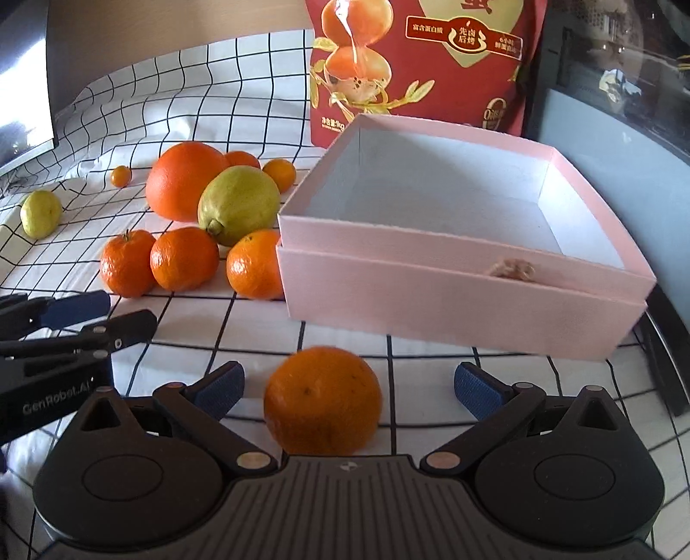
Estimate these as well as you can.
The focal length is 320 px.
Q: Need the farther of point 343,413 and point 284,122 from the camera.
A: point 284,122
Q: depth of point 175,53
Answer in inches. Just the number.
A: 13
Q: Is point 200,66 less than 22 in out from the lens? True or false?
A: true
Q: How far into the scene is point 359,115, counting from the camera? Answer in inches. Just the number.
A: 11
Q: Tell me the distance between the camera and point 581,384. Answer in inches. Just the number.
A: 6
Q: Camera distance of point 575,337? Answer in inches. Just the number.
A: 6
Q: What's the as-the-crow-flies distance from point 175,53 to point 359,115? Answer in inches. Just the number.
A: 13
